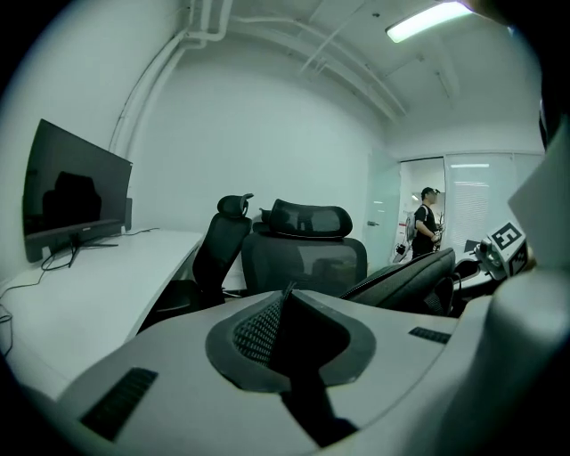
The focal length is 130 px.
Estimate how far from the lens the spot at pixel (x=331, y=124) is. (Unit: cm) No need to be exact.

approx. 173 centimetres

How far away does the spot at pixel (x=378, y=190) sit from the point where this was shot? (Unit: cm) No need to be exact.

approx. 222 centimetres

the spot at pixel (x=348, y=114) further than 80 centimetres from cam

yes

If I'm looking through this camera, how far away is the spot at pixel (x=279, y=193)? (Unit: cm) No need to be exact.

approx. 152 centimetres

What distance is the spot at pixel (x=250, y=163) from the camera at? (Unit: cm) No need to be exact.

approx. 134 centimetres

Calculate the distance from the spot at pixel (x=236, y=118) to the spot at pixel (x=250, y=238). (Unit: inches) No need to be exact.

approx. 58 inches

